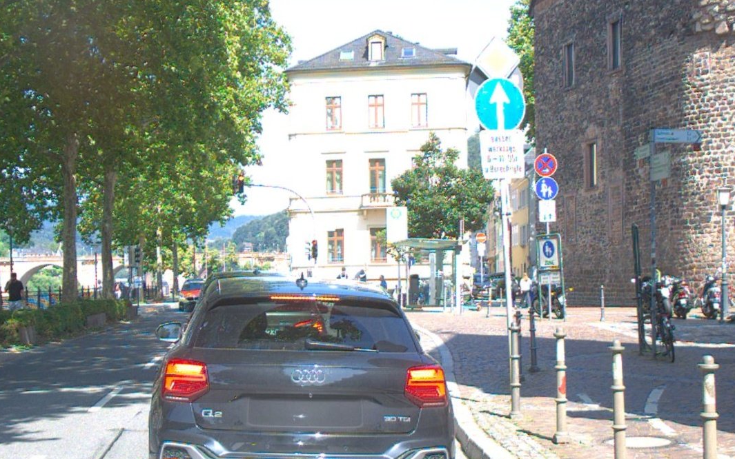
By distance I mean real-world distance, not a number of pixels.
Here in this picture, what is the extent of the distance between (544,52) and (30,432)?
4850 cm

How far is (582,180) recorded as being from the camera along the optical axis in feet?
170

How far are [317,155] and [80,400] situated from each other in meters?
57.2

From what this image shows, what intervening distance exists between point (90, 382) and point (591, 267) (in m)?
37.5

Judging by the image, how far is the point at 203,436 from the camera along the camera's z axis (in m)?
5.91

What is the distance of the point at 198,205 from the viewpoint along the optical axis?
7257cm

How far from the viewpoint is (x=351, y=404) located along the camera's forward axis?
615 centimetres

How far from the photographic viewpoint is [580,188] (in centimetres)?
5192

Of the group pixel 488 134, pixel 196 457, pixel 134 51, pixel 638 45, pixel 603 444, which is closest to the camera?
pixel 196 457

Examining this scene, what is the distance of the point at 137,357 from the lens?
21425 mm

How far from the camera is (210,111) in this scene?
36.5 metres

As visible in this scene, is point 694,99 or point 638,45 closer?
point 694,99

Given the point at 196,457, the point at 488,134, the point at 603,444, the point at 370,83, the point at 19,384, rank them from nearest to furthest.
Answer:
the point at 196,457, the point at 603,444, the point at 488,134, the point at 19,384, the point at 370,83

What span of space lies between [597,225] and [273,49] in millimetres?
17727

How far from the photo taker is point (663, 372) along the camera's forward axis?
1512cm

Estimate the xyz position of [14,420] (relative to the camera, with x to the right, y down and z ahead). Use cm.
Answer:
(-387, 200, 1189)

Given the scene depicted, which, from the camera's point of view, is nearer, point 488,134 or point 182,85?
point 488,134

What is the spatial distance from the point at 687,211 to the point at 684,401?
32464 millimetres

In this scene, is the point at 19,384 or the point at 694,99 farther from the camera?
the point at 694,99

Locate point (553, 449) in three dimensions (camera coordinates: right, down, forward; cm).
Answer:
(146, 166, 885)

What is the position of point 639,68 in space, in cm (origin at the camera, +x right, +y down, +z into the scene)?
(1096, -619, 4653)

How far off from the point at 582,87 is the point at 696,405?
138ft

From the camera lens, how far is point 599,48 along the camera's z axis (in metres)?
50.3
